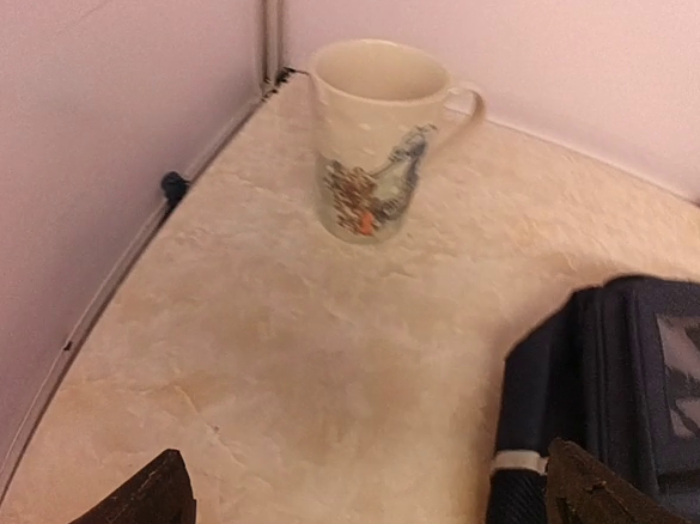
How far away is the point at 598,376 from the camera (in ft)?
0.675

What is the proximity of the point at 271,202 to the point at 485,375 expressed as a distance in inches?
8.84

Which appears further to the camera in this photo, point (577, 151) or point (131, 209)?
point (577, 151)

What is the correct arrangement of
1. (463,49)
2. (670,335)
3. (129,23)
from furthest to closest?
(463,49) > (129,23) > (670,335)

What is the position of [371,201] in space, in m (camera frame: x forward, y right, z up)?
(0.294, 0.015, 0.042)

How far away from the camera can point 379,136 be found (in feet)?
0.804

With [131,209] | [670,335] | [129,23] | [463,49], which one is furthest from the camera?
[463,49]

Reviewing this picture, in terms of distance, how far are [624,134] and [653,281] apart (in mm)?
315

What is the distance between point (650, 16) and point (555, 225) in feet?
0.880

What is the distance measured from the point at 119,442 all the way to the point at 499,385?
26.0cm

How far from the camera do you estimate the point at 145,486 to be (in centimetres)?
7.4

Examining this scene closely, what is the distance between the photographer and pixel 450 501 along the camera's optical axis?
0.224m

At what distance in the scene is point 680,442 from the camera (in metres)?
0.159

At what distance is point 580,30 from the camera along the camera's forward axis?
0.368 meters

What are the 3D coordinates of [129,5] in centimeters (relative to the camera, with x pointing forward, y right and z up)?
(25.9, -17.5, 20.2)

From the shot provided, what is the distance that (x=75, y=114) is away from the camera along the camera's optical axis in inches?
9.96

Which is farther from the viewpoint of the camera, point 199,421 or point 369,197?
point 369,197

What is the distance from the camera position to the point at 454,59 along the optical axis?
451 millimetres

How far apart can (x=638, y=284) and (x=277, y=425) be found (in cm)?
24.5

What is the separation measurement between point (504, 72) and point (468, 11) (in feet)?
0.282

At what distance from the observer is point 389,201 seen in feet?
0.974

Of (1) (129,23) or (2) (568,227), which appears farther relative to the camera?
(2) (568,227)

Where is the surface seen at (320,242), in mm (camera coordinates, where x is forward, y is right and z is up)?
(338, -24, 16)
